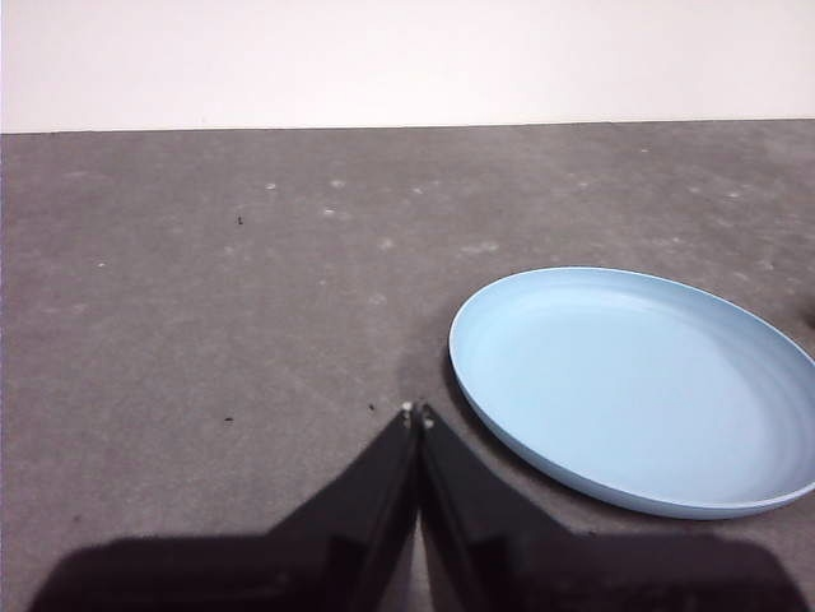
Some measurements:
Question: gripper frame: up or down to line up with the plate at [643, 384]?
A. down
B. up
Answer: A. down

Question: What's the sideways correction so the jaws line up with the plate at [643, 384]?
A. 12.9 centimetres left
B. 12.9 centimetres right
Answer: B. 12.9 centimetres right

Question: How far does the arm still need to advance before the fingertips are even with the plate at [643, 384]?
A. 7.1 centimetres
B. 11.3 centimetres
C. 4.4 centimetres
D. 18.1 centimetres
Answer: D. 18.1 centimetres

